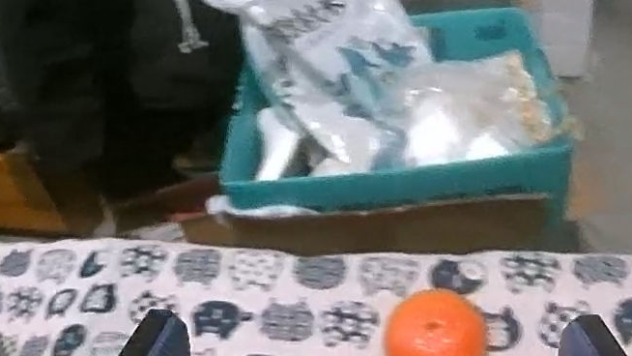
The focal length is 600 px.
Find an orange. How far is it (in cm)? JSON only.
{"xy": [436, 336], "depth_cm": 35.4}
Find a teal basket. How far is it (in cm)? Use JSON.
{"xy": [457, 34], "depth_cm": 75.0}
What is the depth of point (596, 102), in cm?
117.9
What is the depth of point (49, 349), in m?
0.418
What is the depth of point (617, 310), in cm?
38.1
